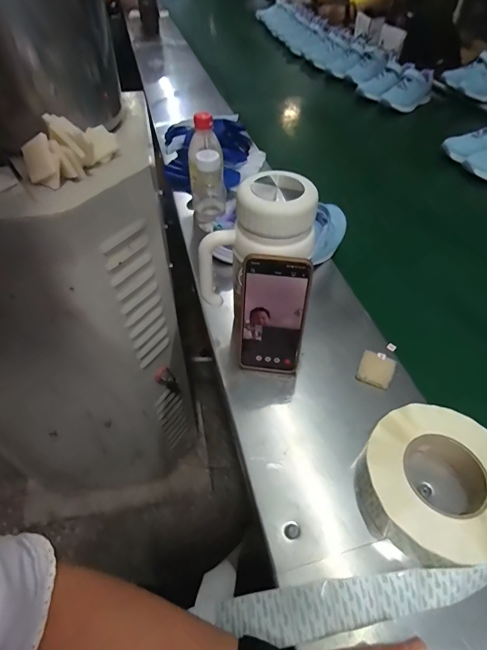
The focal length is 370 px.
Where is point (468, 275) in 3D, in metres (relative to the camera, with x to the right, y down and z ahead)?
(0.504, -0.110, 0.823)

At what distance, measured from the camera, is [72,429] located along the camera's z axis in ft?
2.510

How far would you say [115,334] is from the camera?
1.959ft

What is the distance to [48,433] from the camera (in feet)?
2.468

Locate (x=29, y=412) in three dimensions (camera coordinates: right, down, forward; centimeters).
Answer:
(-40.9, 16.7, 70.0)

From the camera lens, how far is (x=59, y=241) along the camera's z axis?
1.446 ft

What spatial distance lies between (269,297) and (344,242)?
508 millimetres

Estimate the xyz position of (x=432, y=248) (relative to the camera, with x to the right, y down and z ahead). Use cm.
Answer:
(42.8, -17.3, 83.4)

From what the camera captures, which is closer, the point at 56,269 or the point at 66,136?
the point at 66,136

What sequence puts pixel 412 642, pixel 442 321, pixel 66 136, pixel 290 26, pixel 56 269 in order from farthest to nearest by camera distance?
pixel 290 26
pixel 442 321
pixel 56 269
pixel 66 136
pixel 412 642

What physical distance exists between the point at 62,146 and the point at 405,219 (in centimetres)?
69.4

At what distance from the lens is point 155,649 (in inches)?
10.78

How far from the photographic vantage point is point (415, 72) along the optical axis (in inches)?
44.79

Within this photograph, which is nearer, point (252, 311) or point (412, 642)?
point (412, 642)

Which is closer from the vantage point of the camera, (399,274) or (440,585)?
(440,585)

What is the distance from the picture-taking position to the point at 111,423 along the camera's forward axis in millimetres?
779

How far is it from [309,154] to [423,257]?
76.6cm

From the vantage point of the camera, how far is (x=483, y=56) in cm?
114.8

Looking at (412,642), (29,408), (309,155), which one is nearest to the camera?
(412,642)

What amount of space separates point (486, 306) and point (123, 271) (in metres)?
0.759

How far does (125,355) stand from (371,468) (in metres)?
0.447

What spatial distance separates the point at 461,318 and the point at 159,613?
2.668 ft

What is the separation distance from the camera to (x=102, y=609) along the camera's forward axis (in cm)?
27.9
